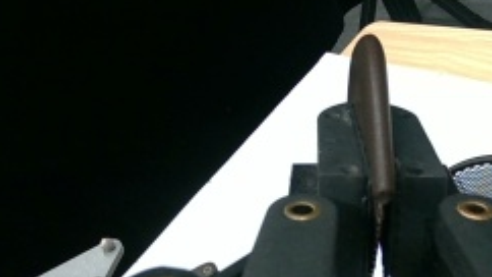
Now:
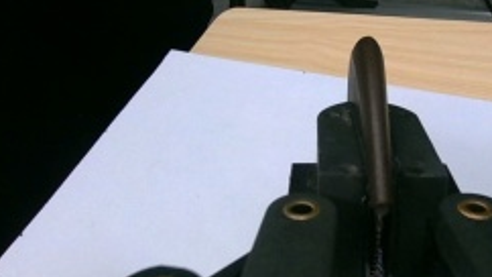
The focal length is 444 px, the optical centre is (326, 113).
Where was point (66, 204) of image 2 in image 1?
[241, 163]
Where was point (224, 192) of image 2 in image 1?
hidden
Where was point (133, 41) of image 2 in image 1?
[274, 50]
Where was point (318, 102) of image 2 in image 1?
[450, 99]
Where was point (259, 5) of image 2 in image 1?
[386, 23]
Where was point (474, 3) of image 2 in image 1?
out of view
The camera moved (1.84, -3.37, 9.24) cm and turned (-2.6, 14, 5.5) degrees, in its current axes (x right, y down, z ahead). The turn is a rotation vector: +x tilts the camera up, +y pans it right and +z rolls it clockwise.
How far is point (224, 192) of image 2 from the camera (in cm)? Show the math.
In image 1: hidden, so can't triangulate
Depth ≈ 36.0 cm
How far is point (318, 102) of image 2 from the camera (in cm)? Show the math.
In image 1: (450, 99)
Lens distortion: small
Without the rotation = (450, 99) rotated by (2.6, -14, -5.5) degrees = (336, 73)
Parallax in y = 73 - 102 = -29 px
Pixels from centre = 73 - 113 = -40 px
Depth = (focal length · move down - pixels from centre · move ahead) / parallax = (444 · (-3.37) - (-40) · 9.24) / (-29) = (-1496.28 - (-369.6)) / (-29) = -1126.68 / (-29) = 38.9 cm
